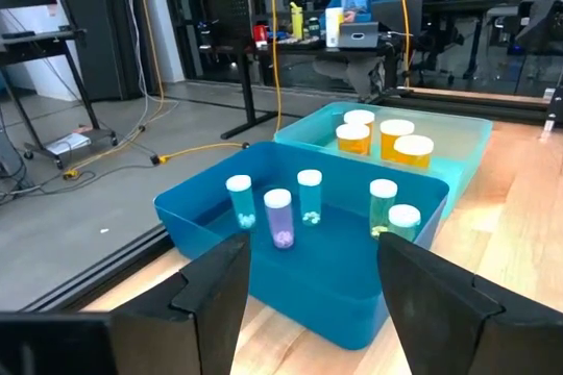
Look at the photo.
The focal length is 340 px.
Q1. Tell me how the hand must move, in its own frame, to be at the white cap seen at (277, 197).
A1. left by 1.8 centimetres, down by 6.8 centimetres, forward by 22.5 centimetres

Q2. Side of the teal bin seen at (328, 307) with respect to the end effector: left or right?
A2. right

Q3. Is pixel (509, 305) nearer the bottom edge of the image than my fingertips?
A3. yes

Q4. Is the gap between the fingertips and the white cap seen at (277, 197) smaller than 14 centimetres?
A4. no

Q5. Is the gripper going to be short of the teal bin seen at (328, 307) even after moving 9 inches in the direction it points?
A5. no

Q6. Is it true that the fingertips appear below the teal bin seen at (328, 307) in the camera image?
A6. no

